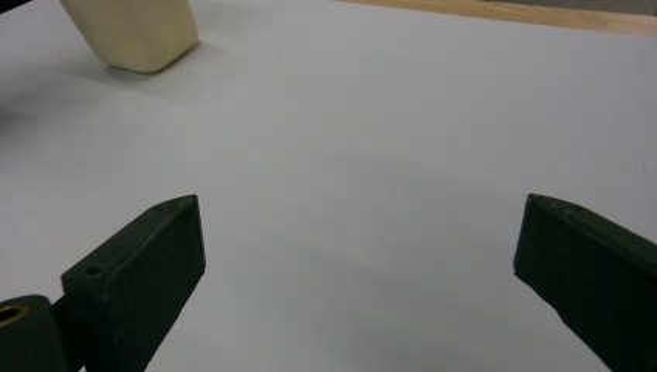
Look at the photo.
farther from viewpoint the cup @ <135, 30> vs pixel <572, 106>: The cup @ <135, 30>
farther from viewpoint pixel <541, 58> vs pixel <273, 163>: Pixel <541, 58>
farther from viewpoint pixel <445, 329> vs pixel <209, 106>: Pixel <209, 106>
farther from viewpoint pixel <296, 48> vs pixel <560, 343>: Pixel <296, 48>
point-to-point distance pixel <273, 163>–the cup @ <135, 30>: 17.9 centimeters
